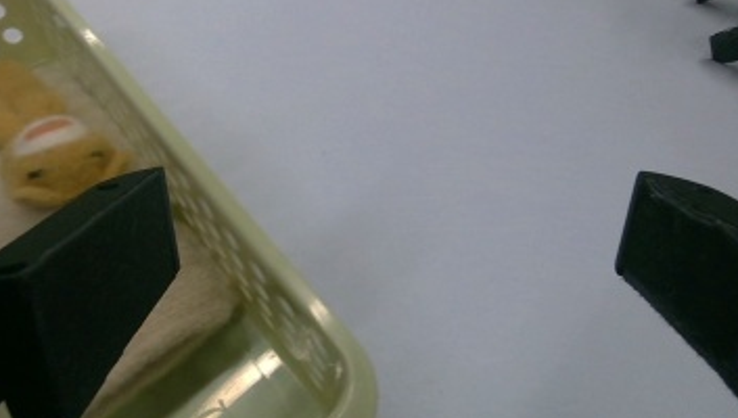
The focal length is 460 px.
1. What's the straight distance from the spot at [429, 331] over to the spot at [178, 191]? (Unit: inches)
about 4.8 in
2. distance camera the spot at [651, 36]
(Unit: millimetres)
about 334 mm
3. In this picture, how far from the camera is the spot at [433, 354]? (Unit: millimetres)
about 203 mm
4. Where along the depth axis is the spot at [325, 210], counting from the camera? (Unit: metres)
about 0.234 m
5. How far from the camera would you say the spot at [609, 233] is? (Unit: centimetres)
about 24.4 cm
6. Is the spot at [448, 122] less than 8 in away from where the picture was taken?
no
